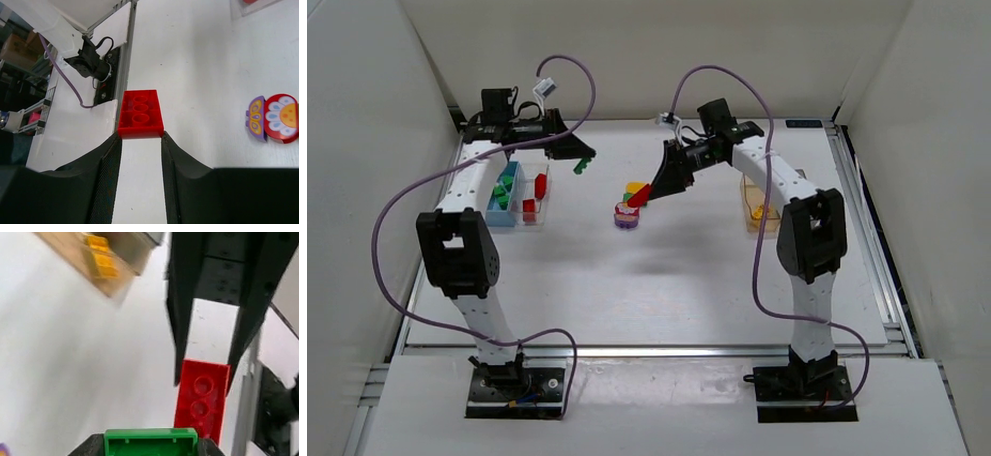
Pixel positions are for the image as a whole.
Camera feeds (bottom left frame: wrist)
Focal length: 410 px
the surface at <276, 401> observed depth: 73 centimetres.
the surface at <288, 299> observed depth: 95 centimetres.
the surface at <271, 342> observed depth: 89 centimetres.
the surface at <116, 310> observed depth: 59 centimetres.
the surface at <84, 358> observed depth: 51 centimetres.
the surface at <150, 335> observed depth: 62 centimetres.
